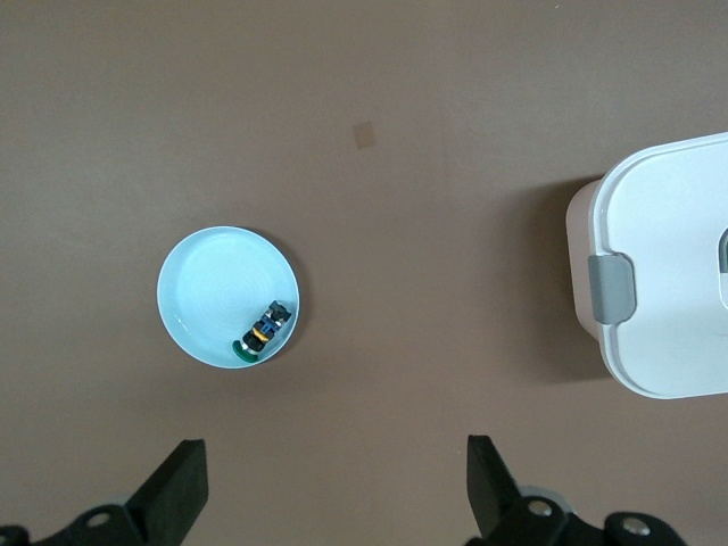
The blue plate measures 7 inches across.
The distance between the lens and the blue plate is 23 inches.
